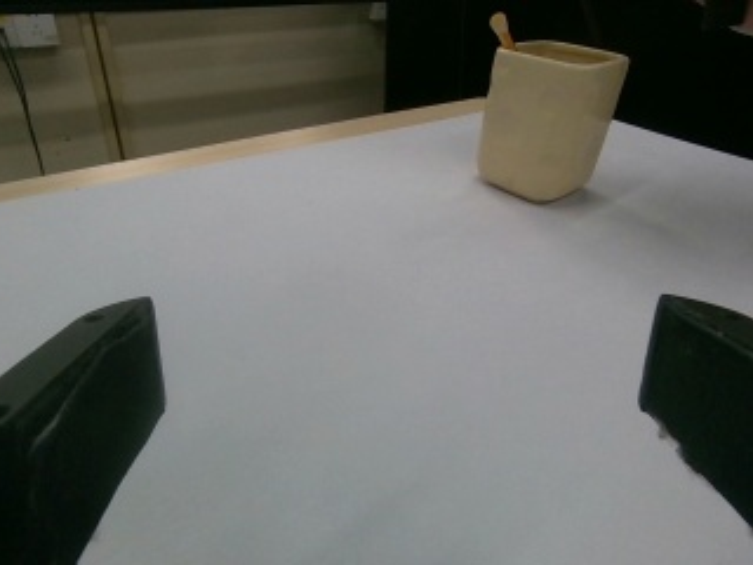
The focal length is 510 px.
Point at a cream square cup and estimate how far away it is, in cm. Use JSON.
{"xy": [558, 78], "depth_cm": 36.6}
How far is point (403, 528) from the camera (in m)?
0.190
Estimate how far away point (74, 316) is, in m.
0.280
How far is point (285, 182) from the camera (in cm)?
43.8
